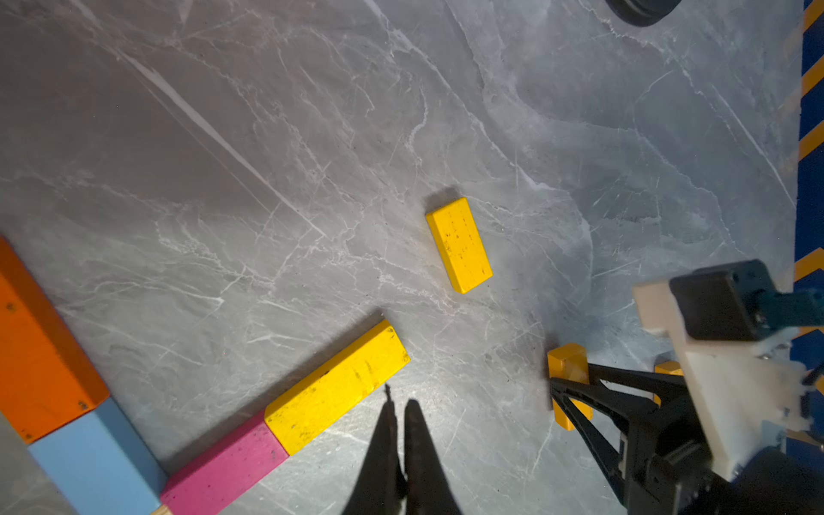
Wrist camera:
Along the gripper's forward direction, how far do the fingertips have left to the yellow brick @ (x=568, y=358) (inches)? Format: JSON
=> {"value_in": 4.5}
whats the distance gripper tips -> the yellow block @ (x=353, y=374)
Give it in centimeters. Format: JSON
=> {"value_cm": 9.8}
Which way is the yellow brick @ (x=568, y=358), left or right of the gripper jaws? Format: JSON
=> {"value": "right"}
